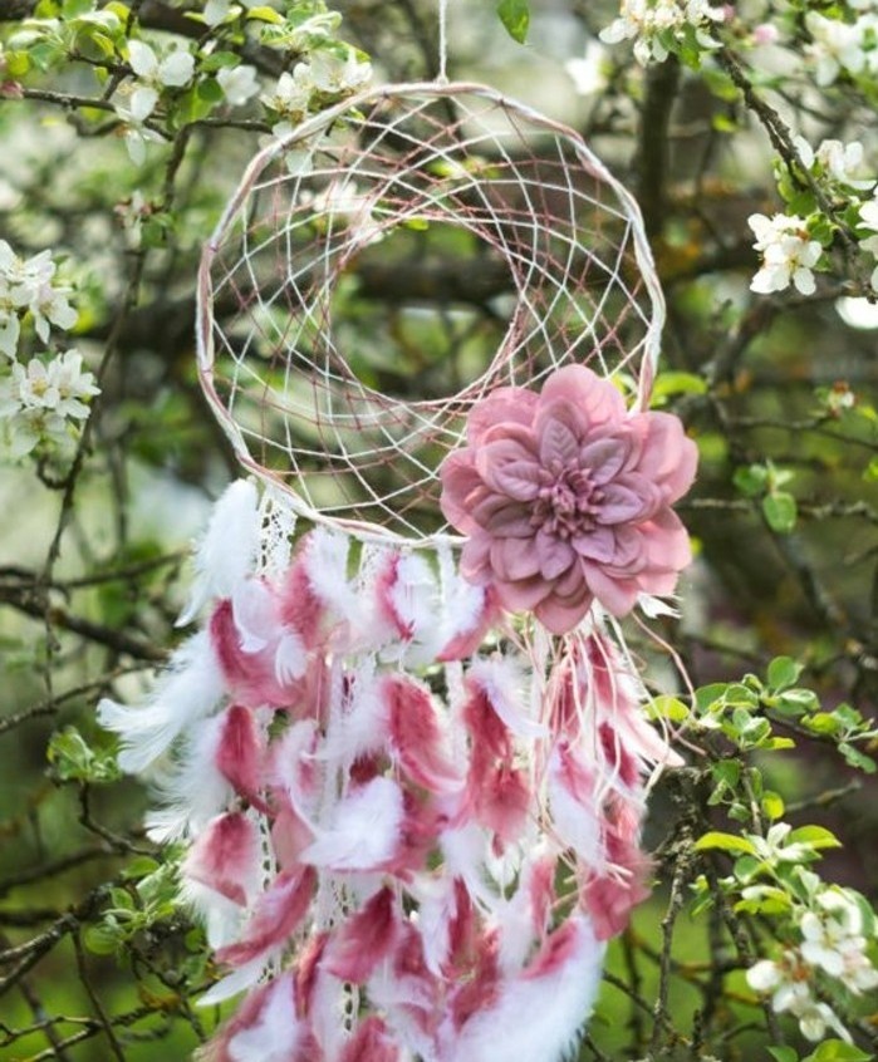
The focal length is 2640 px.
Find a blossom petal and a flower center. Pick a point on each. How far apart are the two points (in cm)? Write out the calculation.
Blossom petal: at (509, 470), depth ≈ 107.7 cm
Flower center: at (567, 502), depth ≈ 107.1 cm
Offset across the image ≈ 2.7 cm
Depth offset = 107.7 - 107.1 = 0.6 cm
Total distance = √(offset across the image² + depth offset²) = √(2.7² + 0.6²) = 2.8 cm
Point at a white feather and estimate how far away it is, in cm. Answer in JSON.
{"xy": [225, 547], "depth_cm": 112.3}
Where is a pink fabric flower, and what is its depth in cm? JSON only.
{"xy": [569, 498], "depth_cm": 107.2}
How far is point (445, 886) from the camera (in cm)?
109.9
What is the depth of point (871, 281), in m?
1.162
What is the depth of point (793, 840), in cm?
111.9
